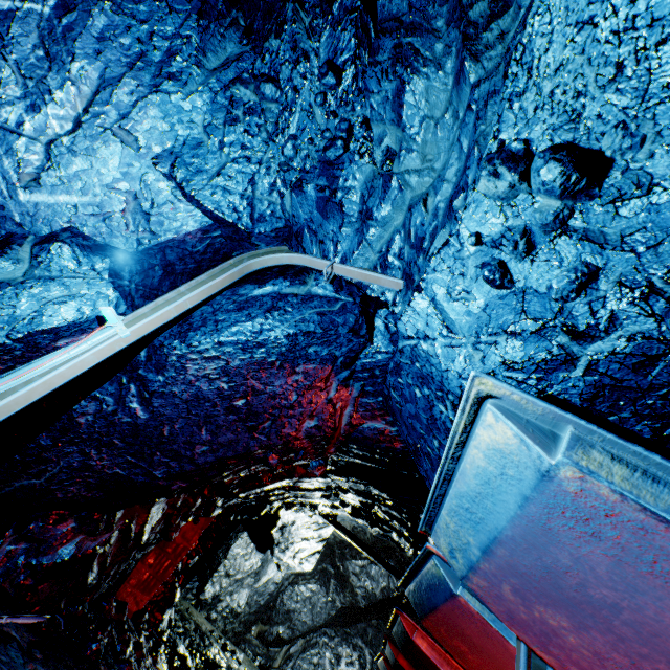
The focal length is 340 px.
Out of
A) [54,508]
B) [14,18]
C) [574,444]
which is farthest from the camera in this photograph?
[54,508]

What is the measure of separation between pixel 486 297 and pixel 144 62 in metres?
3.20

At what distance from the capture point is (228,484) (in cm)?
523

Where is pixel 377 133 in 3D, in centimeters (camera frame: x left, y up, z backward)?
(-36, 171, -284)

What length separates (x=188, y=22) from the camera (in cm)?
265

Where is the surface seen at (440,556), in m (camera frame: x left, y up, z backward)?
(-0.96, -2.02, -3.06)

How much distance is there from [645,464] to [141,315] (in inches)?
127

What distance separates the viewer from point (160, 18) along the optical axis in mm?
2596

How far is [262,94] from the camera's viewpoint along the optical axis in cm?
285

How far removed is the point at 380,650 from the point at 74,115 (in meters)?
18.8

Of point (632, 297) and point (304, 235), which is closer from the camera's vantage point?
point (632, 297)

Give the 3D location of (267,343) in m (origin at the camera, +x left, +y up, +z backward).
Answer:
(0.64, -0.08, -3.16)

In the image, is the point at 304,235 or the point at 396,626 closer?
the point at 304,235

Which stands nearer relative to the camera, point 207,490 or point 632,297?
point 632,297

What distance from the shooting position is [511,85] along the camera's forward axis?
1.23 metres

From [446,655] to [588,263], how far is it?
5.82 meters

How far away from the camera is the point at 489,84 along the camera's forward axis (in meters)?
2.13

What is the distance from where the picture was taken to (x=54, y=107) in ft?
8.56

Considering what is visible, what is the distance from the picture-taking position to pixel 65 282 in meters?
2.86

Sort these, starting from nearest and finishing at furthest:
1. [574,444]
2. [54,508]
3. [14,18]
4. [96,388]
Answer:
[574,444] < [14,18] < [96,388] < [54,508]

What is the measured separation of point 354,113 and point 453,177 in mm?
1007

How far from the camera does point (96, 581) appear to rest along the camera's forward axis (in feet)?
13.3

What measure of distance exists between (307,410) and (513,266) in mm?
2590
